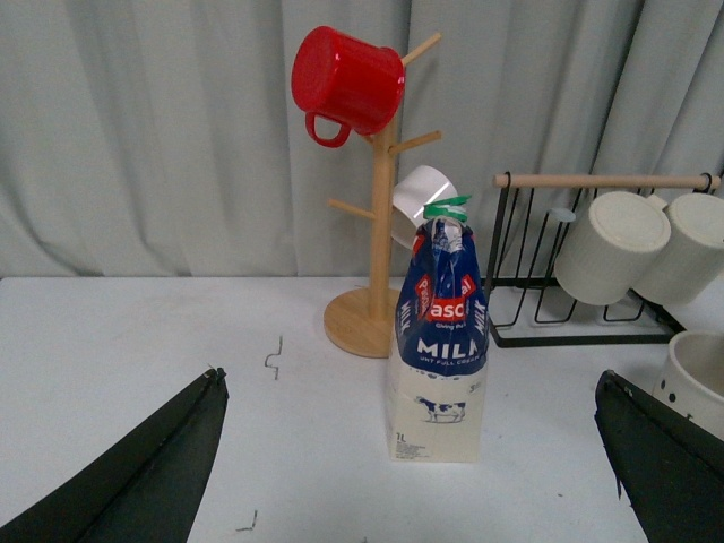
[request] How far away from the viewer does the surface at (328, 170) sit in cm?
[reply] 51.1 cm.
[request] Along the viewing direction, how far away is the surface at (113, 309) in cm?
[reply] 55.0 cm.
[request] i need the depth for the surface at (220, 215)
(Unit: cm)
[reply] 55.0 cm.
[request] The surface at (113, 309) from the surface at (95, 337), distance in cm?
[reply] 5.4 cm.
